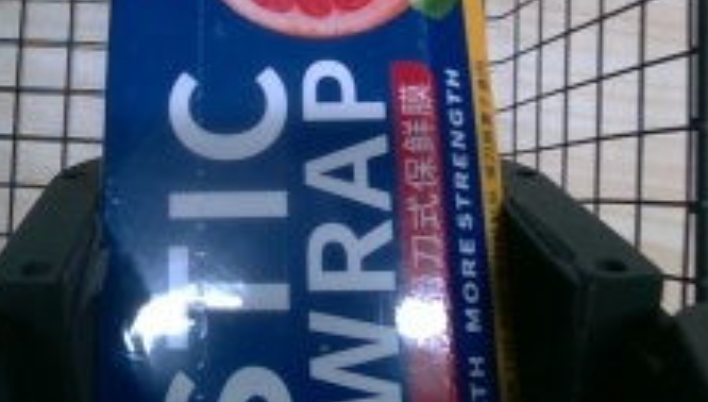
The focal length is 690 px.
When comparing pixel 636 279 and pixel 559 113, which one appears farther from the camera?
pixel 559 113

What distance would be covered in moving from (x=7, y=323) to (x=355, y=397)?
0.04 m

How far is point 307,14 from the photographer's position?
0.282ft

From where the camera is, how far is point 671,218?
22.2 centimetres

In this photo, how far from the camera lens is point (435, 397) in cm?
8.2

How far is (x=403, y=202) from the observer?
0.279 feet

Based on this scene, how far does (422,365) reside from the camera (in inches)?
3.25

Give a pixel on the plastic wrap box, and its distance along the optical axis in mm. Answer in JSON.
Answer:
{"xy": [301, 224], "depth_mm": 82}

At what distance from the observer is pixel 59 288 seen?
2.60 inches

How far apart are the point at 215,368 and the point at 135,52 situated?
0.04 m

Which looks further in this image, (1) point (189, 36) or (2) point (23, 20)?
(2) point (23, 20)

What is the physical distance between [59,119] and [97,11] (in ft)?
0.10

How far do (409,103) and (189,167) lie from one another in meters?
0.03

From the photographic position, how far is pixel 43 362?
0.223 feet

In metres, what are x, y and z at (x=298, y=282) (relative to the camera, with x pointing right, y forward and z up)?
(-0.007, 0.081, -0.009)

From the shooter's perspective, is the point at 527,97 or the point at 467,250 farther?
the point at 527,97

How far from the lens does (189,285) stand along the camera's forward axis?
7.9 centimetres

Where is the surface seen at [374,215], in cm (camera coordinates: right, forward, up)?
(0.2, 8.4, -0.2)
